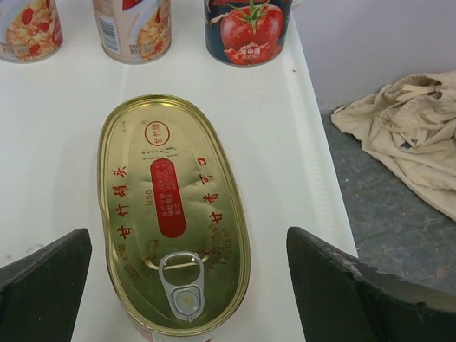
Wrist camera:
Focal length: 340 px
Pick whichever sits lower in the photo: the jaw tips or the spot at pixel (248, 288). The spot at pixel (248, 288) is lower in the photo.
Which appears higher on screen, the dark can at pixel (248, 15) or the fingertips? In the photo, the dark can at pixel (248, 15) appears higher than the fingertips.
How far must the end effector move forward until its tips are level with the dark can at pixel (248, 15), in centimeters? 18.3 cm.
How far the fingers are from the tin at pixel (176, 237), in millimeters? It's 18 mm.
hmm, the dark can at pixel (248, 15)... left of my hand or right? It's right for the dark can at pixel (248, 15).
